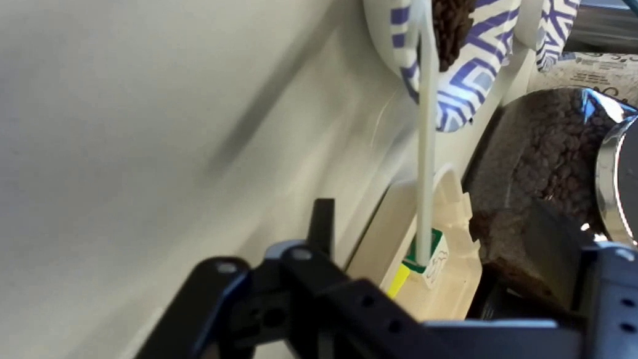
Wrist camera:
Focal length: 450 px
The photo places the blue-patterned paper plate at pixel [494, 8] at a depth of 10 inches.
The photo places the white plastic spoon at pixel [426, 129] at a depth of 7 inches.
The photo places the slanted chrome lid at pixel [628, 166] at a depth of 12 inches.
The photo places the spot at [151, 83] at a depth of 5 inches.
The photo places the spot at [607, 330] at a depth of 3 inches.
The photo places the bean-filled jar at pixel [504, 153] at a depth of 15 inches.
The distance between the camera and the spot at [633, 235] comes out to 12 inches.
